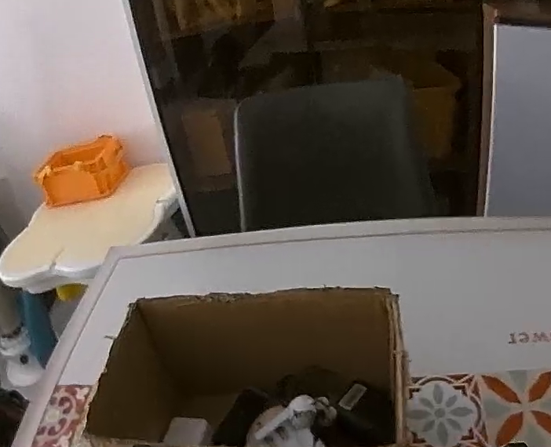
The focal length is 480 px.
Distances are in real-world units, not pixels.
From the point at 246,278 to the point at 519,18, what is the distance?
0.819 meters

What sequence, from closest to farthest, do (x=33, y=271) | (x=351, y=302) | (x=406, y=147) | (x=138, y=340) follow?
(x=351, y=302)
(x=138, y=340)
(x=406, y=147)
(x=33, y=271)

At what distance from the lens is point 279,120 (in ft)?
3.269

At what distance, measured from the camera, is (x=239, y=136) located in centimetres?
100.9

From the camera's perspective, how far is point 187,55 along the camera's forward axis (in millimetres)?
1247

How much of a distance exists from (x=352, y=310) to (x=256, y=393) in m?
0.147

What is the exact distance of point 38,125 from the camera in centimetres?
172.0

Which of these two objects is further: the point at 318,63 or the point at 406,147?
the point at 318,63

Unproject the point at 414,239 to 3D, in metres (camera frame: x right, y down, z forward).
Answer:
(0.200, 0.020, 0.684)

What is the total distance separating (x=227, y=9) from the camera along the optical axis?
1169 millimetres

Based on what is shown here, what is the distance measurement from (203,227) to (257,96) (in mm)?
612

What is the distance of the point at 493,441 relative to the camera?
1.299ft

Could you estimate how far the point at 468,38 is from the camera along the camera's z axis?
44.76 inches

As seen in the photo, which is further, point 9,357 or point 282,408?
point 9,357

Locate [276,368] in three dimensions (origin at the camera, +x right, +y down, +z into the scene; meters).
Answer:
(0.000, 0.140, 0.453)

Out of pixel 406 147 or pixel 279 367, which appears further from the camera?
pixel 406 147

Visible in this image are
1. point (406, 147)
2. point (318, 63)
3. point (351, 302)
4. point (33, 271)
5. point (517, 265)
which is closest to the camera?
point (351, 302)

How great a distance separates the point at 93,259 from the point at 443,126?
1.026 metres

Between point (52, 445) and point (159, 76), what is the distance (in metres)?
0.996

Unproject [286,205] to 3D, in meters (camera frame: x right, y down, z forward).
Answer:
(0.022, -0.039, 1.029)

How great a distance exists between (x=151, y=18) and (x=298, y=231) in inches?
30.94

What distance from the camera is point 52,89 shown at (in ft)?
5.372

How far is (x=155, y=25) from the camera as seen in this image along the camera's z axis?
1180 mm
